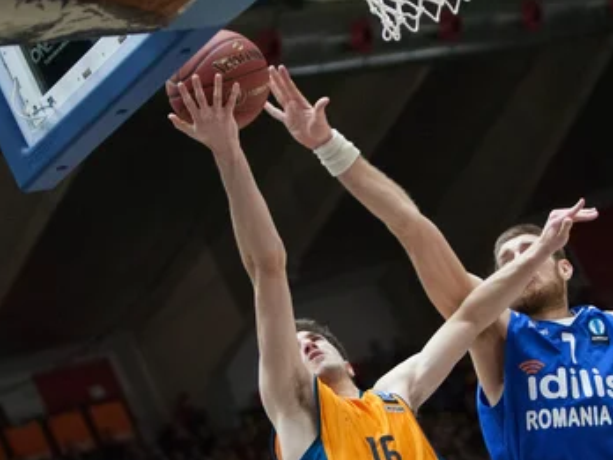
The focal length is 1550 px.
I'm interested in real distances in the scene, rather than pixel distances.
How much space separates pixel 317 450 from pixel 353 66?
10886 millimetres

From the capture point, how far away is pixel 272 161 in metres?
18.7

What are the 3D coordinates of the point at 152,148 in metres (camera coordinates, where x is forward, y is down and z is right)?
(17.26, -0.89, -1.70)

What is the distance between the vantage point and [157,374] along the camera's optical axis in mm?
20185

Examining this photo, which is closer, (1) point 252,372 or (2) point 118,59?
(2) point 118,59

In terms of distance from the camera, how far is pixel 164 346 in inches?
792

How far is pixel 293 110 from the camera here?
474 cm

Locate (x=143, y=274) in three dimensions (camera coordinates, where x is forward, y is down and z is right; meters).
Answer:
(19.27, 0.54, -2.01)

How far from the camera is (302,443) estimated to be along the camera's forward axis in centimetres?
428

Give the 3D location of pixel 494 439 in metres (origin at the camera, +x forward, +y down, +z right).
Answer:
(4.68, 0.64, 0.57)

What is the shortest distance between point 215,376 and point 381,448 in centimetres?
1595

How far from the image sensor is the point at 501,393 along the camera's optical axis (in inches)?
184

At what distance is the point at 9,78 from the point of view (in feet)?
15.1

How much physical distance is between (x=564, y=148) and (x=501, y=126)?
6.04 ft

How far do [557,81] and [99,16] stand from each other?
57.1 feet

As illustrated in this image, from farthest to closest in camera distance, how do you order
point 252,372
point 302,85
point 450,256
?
1. point 252,372
2. point 302,85
3. point 450,256

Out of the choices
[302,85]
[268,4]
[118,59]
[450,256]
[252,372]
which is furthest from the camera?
[252,372]

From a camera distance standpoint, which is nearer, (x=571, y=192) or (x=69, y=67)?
(x=69, y=67)

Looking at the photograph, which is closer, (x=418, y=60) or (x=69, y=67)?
(x=69, y=67)

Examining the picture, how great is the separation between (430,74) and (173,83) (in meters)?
15.3

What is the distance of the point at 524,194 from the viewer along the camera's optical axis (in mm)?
21078

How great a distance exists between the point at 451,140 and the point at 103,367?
551 cm

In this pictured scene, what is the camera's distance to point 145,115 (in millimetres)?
16252
